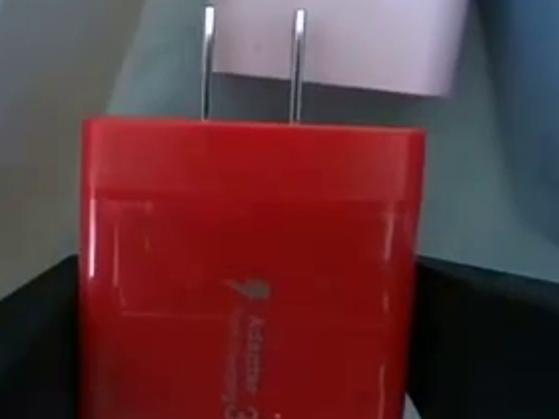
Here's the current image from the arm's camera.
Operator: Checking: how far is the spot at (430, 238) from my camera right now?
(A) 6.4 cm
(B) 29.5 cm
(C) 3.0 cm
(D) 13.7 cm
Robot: D
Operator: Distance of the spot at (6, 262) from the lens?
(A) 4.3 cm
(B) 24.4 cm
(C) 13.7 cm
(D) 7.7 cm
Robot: C
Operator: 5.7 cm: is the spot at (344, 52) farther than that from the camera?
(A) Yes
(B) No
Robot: A
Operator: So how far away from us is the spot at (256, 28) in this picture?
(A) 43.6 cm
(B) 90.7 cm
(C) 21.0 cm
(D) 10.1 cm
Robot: D
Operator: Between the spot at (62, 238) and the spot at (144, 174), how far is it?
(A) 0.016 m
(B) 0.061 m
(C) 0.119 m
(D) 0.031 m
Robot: B
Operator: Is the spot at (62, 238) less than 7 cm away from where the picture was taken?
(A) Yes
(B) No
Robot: B
